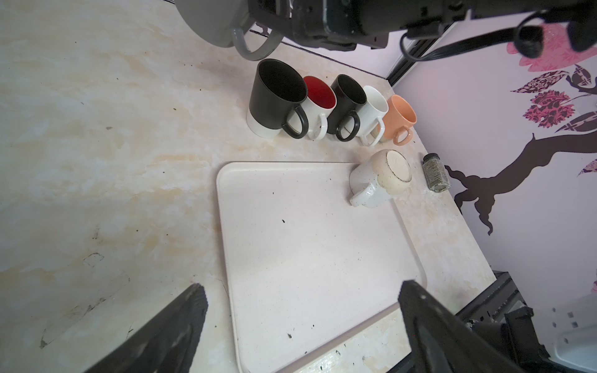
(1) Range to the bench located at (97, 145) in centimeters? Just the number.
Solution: 26.3
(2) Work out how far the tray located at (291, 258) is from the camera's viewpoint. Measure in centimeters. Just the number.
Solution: 31.6
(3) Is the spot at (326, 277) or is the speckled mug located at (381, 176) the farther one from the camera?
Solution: speckled mug located at (381, 176)
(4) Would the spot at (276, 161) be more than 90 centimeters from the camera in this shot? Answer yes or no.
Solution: No
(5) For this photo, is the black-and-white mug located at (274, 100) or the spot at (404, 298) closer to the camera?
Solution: spot at (404, 298)
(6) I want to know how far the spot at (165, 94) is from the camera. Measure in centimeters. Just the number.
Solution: 34.0
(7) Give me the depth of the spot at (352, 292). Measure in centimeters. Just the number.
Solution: 34.0
